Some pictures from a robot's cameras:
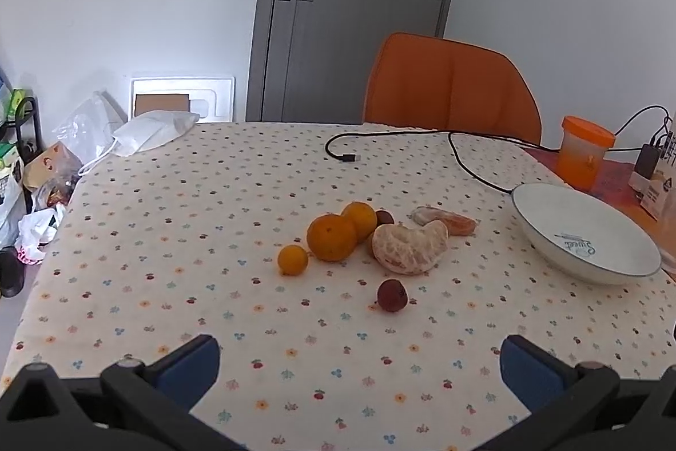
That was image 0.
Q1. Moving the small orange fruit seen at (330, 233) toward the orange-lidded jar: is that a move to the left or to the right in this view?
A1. right

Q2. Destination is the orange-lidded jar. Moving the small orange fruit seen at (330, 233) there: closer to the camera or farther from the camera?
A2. farther

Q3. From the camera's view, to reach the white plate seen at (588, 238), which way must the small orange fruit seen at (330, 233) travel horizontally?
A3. right

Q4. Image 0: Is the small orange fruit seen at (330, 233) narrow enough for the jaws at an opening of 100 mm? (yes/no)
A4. Yes

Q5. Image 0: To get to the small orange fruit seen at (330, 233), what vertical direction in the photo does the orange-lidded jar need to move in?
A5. down

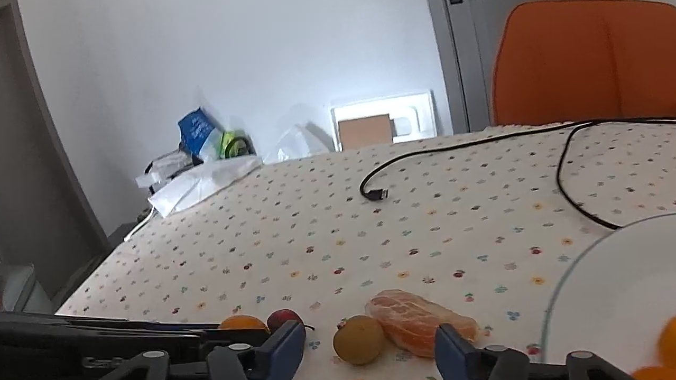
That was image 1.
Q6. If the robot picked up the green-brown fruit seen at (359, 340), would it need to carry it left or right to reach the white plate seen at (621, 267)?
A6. right

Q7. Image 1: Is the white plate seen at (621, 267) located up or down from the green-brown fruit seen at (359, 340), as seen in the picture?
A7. up

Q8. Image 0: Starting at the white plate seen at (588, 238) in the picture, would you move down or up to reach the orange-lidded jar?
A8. up

